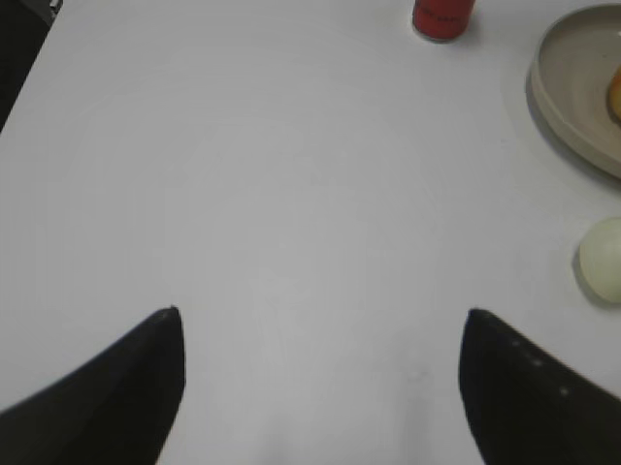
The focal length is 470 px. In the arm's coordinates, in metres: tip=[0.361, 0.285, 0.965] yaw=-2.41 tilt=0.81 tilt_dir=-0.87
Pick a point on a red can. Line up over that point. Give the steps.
Red can: at (441, 19)
Going straight down, the gripper lands at: (306, 409)
Offset right in the picture ≈ 0.118 m
Offset up in the picture ≈ 0.334 m
Picture right, in the arm's axes = (cos(yaw), sin(yaw)) = (cos(-2.41), sin(-2.41)) = (-0.744, -0.668)
Picture up, in the arm's axes = (-sin(yaw), cos(yaw)) = (0.668, -0.744)
Move = offset right * picture right + offset up * picture up = 0.118 * (-0.744, -0.668) + 0.334 * (0.668, -0.744) = (0.135, -0.327) m
Target = tip + move = (0.361, 0.285) + (0.135, -0.327) = (0.496, -0.042) m
Length of the move = sqrt(0.135^2 + (-0.327)^2) = 0.354 m
Already lined up (within 0.02 m)? 0.354 >= 0.02, so no
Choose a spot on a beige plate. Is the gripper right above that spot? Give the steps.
Beige plate: at (576, 62)
Going straight down, the gripper lands at: (306, 409)
Offset right in the picture ≈ 0.237 m
Offset up in the picture ≈ 0.291 m
Picture right, in the arm's axes = (cos(yaw), sin(yaw)) = (cos(-2.41), sin(-2.41)) = (-0.744, -0.668)
Picture up, in the arm's axes = (-sin(yaw), cos(yaw)) = (0.668, -0.744)
Move = offset right * picture right + offset up * picture up = 0.237 * (-0.744, -0.668) + 0.291 * (0.668, -0.744) = (0.018, -0.375) m
Target = tip + move = (0.361, 0.285) + (0.018, -0.375) = (0.379, -0.090) m
Length of the move = sqrt(0.018^2 + (-0.375)^2) = 0.375 m
Lined up (within 0.02 m)? 0.375 >= 0.02, so no
